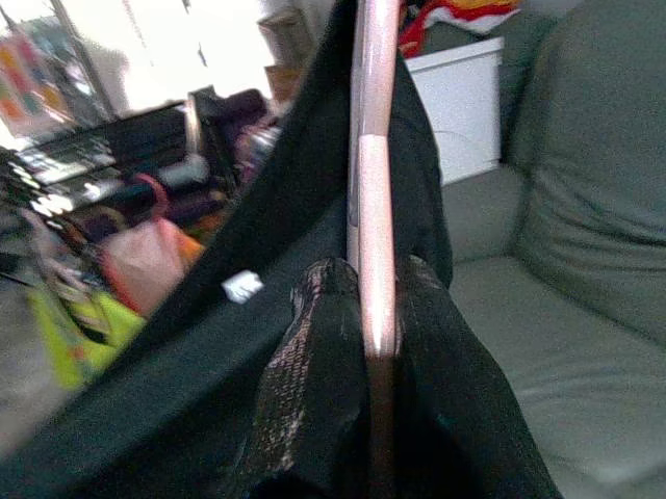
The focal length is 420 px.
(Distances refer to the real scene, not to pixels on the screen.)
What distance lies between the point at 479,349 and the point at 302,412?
3.0 cm

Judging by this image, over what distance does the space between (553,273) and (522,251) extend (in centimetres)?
9.9

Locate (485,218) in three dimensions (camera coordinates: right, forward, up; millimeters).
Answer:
(326, 889, 55)

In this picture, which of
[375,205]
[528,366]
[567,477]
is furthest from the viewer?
[528,366]

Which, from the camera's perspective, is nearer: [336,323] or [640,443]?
[336,323]

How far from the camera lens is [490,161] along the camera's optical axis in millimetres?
946

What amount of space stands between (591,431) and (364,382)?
614 millimetres

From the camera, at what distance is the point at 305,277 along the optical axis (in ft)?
0.277

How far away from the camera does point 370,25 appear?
0.085 m

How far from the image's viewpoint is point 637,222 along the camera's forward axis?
0.652 metres

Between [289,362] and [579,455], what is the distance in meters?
0.594

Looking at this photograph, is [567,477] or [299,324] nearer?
[299,324]

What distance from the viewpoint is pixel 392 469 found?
0.067m

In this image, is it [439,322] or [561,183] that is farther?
[561,183]

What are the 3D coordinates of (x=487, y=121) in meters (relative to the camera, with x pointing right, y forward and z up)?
(0.340, 0.913, 0.271)

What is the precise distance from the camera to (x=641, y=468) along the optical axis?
486mm

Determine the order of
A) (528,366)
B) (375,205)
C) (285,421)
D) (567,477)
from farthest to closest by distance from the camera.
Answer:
(528,366), (567,477), (375,205), (285,421)

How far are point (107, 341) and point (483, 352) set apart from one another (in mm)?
650

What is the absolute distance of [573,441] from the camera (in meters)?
0.526

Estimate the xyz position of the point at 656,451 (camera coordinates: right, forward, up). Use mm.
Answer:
(387, 499, -248)

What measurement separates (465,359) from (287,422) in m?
0.028

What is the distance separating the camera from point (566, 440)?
0.528 metres

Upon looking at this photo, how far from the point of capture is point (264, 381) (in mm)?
64
